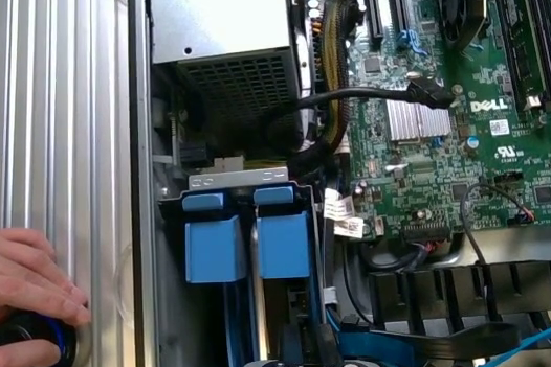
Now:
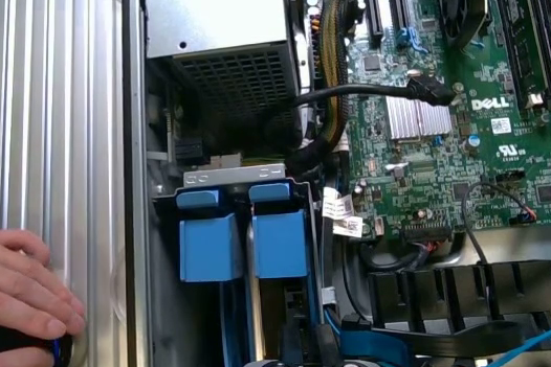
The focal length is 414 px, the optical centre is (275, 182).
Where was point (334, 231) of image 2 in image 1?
[335, 232]
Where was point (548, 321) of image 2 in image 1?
[544, 320]
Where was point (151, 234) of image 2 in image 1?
[157, 236]
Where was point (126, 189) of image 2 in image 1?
[133, 193]
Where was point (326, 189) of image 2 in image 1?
[327, 191]
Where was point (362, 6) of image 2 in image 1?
[363, 9]
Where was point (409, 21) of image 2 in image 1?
[408, 23]
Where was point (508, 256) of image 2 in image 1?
[506, 256]
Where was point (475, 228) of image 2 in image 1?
[473, 228]
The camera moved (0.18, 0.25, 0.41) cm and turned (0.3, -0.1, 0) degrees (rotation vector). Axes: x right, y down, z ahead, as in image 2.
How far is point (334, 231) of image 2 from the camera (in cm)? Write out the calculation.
Same point in image 1: (335, 232)
Lens distortion: small
With the camera's turn undone = (335, 232) rotated by (-0.3, 0.1, 0) degrees = (336, 234)
Shift in y = 234 - 231 = 3 px, too small to triangulate
Estimated depth ≈ 24.8 cm
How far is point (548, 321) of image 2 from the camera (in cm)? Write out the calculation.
Same point in image 1: (544, 320)
Lens distortion: small
With the camera's turn undone = (544, 320) rotated by (-0.3, 0.1, 0) degrees = (546, 323)
Shift in x = 546 - 548 = -2 px, too small to triangulate
Estimated depth ≈ 21.1 cm
